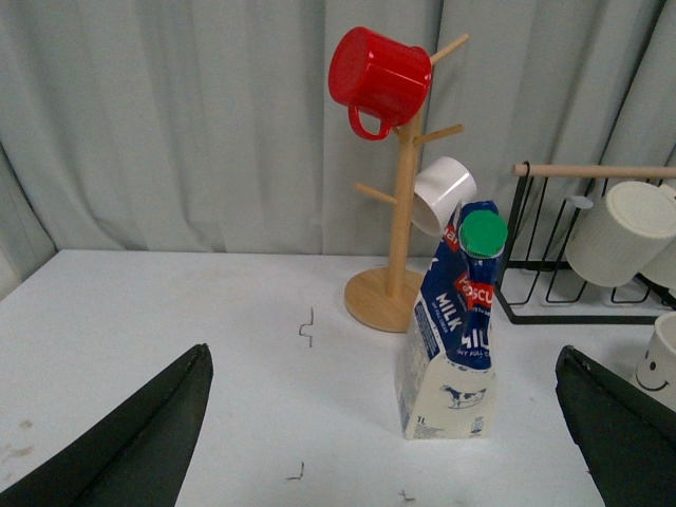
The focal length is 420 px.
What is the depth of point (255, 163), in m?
0.54
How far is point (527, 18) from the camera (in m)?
0.44
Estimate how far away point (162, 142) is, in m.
0.52
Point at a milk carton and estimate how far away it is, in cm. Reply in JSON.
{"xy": [447, 382], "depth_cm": 31.8}
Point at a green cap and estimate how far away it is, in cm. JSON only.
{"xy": [484, 229], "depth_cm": 28.0}
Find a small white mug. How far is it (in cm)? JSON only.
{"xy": [623, 232], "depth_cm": 41.9}
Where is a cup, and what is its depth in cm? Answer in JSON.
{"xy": [378, 76], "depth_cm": 35.3}
